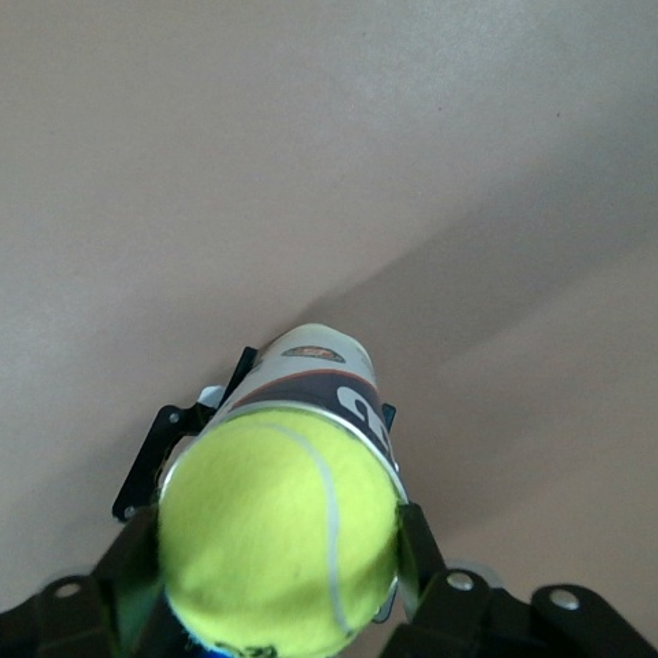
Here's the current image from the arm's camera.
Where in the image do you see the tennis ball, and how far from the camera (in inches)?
(280,528), 5.1 inches
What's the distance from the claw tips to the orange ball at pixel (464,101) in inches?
not in the image
